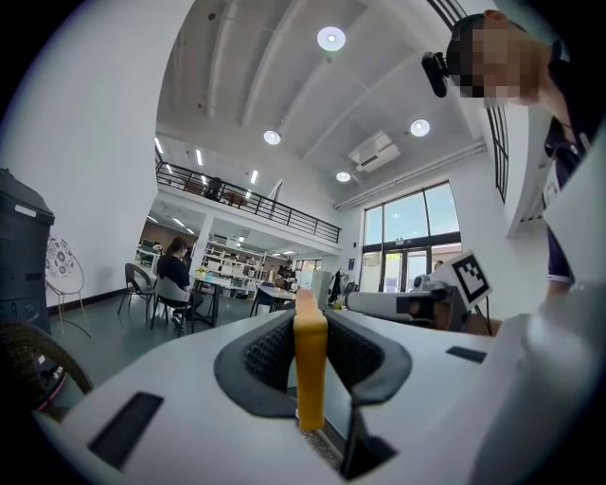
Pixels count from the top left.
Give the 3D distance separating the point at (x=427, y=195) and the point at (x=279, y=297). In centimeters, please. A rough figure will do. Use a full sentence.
The 3D distance between the point at (x=427, y=195) and the point at (x=279, y=297) comes to 521cm.
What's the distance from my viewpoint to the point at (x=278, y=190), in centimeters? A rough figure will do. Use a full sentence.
The distance from the camera to the point at (x=278, y=190) is 561cm.
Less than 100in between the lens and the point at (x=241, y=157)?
no
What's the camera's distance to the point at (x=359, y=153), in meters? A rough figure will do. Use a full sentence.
The point at (x=359, y=153) has a depth from the camera of 4.04m.
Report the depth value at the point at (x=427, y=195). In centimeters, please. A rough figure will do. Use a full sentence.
The estimated depth of the point at (x=427, y=195) from the camera is 366cm.
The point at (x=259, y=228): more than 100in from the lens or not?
yes
